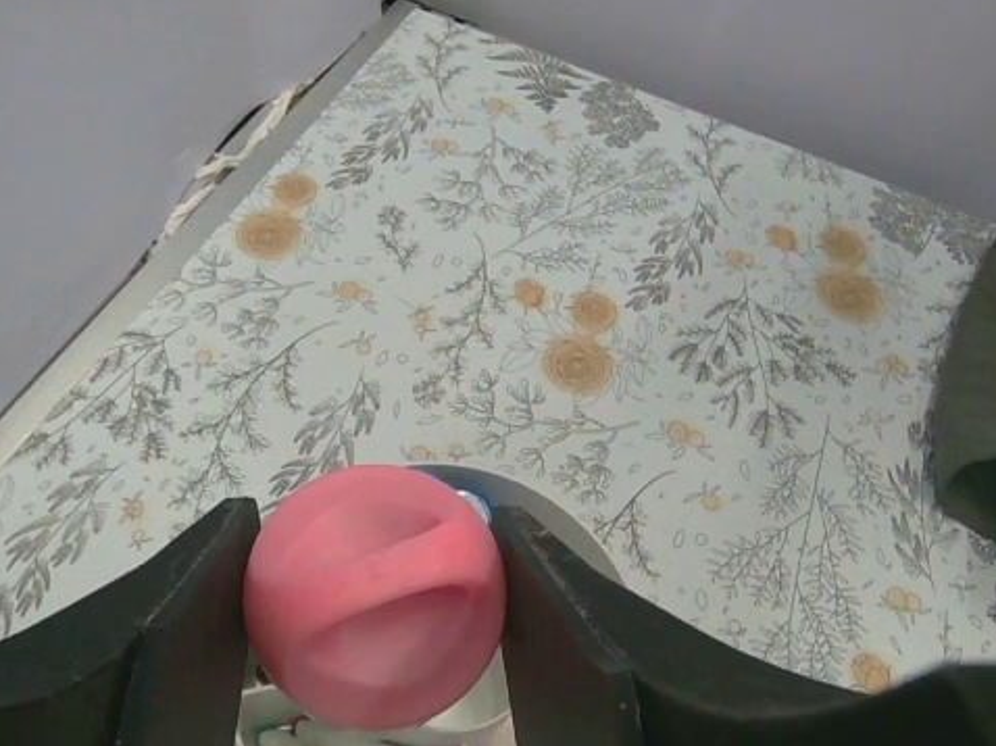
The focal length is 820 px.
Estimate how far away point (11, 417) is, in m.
0.444
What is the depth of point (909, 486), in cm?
42.9
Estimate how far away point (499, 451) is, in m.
0.432
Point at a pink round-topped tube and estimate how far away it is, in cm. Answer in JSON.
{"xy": [378, 572], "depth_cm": 12.0}
